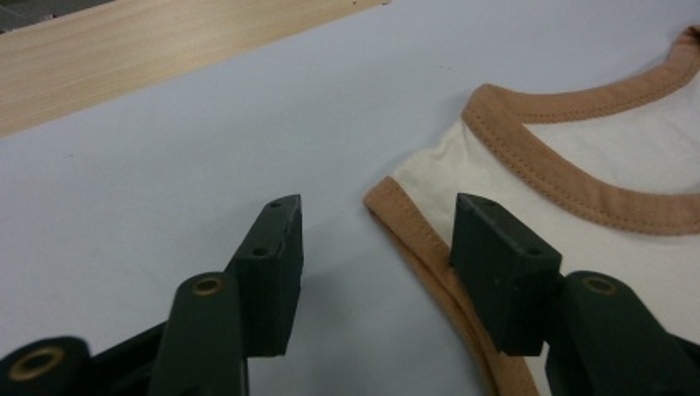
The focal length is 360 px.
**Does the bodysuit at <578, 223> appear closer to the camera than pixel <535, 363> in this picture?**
No

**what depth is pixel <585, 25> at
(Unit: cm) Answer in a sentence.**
Looking through the camera, pixel <585, 25> is about 15.8 centimeters away.

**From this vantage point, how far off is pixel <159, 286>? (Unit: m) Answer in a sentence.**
Seen from the camera, pixel <159, 286> lies at a depth of 0.110 meters.

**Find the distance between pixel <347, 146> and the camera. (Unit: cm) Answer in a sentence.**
Pixel <347, 146> lies at roughly 13.2 centimeters from the camera.

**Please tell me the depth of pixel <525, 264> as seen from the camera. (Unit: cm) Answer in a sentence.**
The distance between the lens and pixel <525, 264> is 6.5 centimeters.

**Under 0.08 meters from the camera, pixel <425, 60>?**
No

